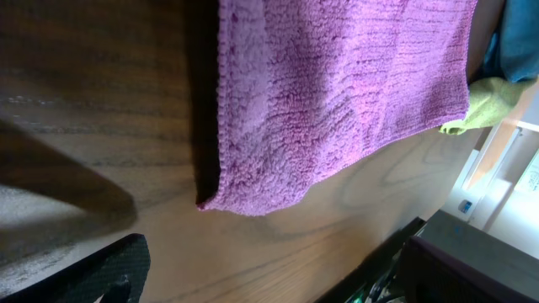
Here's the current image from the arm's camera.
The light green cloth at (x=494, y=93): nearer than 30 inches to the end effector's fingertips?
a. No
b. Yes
b. Yes
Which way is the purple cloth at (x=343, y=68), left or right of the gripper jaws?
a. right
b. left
a. right
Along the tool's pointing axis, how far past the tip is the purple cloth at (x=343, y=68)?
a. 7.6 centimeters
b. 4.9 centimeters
a. 7.6 centimeters
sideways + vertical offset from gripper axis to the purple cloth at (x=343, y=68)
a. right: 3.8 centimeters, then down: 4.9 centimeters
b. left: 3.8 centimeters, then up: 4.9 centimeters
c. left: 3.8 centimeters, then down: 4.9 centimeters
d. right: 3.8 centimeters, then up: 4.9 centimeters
d. right: 3.8 centimeters, then up: 4.9 centimeters
